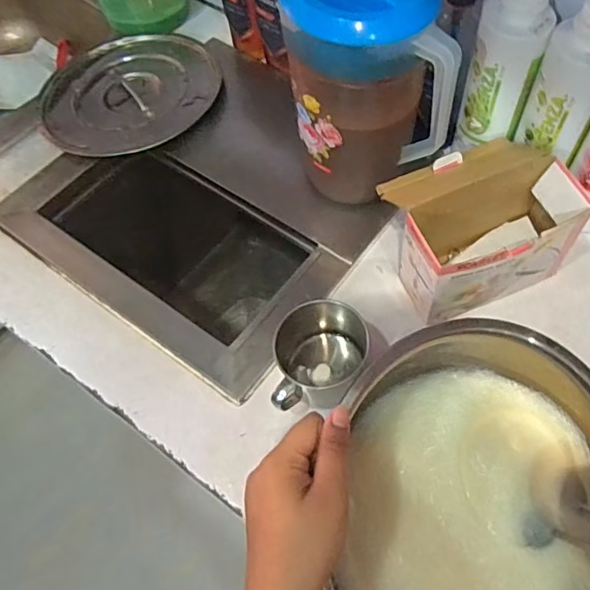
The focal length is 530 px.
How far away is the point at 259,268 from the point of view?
1.124 metres

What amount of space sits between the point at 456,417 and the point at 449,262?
221 mm

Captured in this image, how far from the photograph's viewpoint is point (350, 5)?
496mm

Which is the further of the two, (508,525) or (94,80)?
(94,80)

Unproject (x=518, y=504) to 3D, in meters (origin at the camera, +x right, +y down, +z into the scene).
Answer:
(0.196, 0.183, 0.446)

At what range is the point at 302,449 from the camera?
1.170 ft

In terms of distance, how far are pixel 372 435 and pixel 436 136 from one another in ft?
1.026

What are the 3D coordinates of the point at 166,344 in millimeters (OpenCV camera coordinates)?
(-144, 55, 628)

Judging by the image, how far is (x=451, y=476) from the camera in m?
0.459

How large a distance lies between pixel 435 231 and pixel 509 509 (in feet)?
0.971

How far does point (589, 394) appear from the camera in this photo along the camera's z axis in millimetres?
435

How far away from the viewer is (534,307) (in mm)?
607

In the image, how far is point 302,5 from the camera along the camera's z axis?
0.489m

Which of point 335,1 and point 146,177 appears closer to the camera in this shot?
point 335,1

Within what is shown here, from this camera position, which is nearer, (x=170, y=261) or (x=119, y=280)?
(x=119, y=280)

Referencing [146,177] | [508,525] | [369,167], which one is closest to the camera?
[508,525]

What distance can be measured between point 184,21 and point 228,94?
20.3 cm

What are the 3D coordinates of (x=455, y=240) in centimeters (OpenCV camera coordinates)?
(19.9, -6.8, 62.5)

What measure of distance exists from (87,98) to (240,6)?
26.6 centimetres

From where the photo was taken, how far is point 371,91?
1.708 ft

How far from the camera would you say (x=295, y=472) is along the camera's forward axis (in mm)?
345

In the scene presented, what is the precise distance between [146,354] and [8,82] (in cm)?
74.0

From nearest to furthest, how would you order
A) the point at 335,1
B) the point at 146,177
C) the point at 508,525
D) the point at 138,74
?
the point at 508,525 → the point at 335,1 → the point at 138,74 → the point at 146,177
